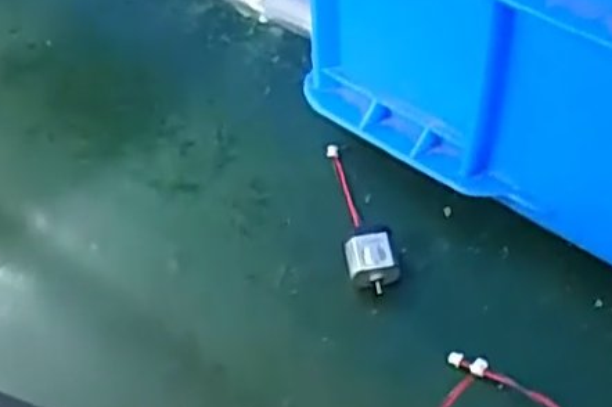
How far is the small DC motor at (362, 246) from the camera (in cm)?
36.4
